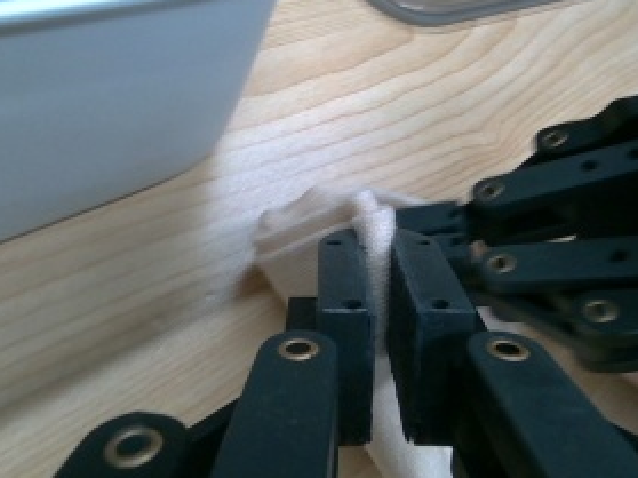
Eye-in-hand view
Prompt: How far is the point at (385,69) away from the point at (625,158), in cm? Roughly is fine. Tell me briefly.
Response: The real-world distance between the point at (385,69) and the point at (625,158) is approximately 12 cm.

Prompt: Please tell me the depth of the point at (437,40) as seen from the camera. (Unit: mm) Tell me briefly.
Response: The point at (437,40) appears at a camera distance of 239 mm.

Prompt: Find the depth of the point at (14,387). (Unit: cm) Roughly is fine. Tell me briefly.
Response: Relative to the camera, the point at (14,387) sits at a depth of 12 cm.

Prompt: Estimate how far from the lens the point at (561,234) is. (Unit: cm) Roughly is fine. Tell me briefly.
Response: Seen from the camera, the point at (561,234) lies at a depth of 13 cm.

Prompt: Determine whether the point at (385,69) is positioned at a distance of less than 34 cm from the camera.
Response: Yes.

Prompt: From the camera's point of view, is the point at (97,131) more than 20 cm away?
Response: No.

